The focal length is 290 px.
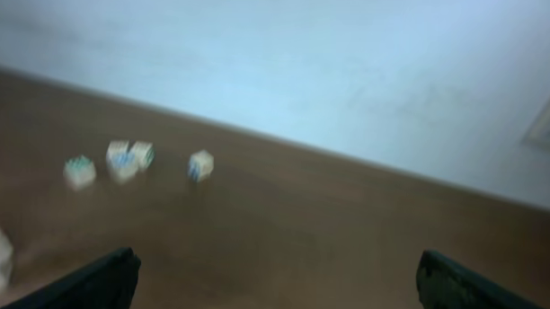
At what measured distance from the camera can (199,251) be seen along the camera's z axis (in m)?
0.398

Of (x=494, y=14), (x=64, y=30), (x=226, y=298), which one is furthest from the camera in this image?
(x=64, y=30)

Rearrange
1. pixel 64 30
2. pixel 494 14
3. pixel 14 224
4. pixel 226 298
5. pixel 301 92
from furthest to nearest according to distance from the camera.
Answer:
pixel 64 30, pixel 301 92, pixel 494 14, pixel 14 224, pixel 226 298

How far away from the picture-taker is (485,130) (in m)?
0.553

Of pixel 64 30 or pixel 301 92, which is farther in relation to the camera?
pixel 64 30

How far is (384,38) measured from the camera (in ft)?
1.700

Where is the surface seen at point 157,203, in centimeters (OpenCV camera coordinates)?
(-18.6, 7.8, 46.2)

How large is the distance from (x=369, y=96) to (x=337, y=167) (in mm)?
158

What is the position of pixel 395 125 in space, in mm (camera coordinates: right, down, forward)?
(247, -60, 594)

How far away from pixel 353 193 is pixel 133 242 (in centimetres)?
37.9

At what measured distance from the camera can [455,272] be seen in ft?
0.248

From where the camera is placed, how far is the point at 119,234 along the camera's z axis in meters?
0.404

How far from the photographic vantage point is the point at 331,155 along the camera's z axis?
650 millimetres

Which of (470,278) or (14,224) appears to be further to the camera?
(14,224)

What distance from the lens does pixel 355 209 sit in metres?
0.513

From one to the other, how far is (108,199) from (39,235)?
94 mm

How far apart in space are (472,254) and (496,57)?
0.332 m

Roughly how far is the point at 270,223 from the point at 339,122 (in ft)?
0.919

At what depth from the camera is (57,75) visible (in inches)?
29.99

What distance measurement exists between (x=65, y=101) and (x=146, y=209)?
44.3cm

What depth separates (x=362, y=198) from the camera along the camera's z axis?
0.539 m

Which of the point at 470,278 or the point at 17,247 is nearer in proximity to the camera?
the point at 470,278

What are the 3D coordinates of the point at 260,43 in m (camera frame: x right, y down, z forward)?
(-0.029, -0.221, 0.581)
